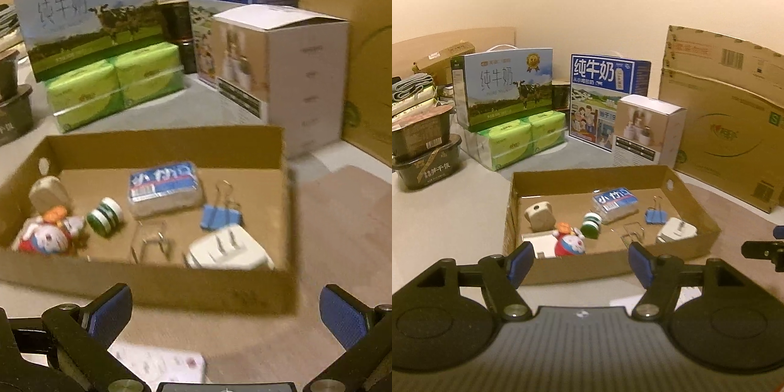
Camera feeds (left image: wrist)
Relative to the camera, the white plug adapter seen at [229, 254] sits at a depth of 0.290 m.
The distance from the camera to the metal clip seen at [147, 240] is 0.362 m.
Taking depth into account, the green-white spool seen at [105, 217] and the metal clip seen at [147, 240] are 0.052 m apart.
Between the Doraemon toy seen at [47, 239] and the white card seen at [157, 361], the one that lies farther from the camera is the Doraemon toy.
The blue binder clip seen at [221, 217] and the shallow cardboard tray seen at [152, 284] differ in depth, and the closer of them is the shallow cardboard tray.
The camera sees the point at [280, 272] at a depth of 0.234 m.
The distance between the lens and the green-white spool seen at [105, 217] is 0.362 m.
The tan block seen at [50, 193] has a depth from the camera of 0.384 m.
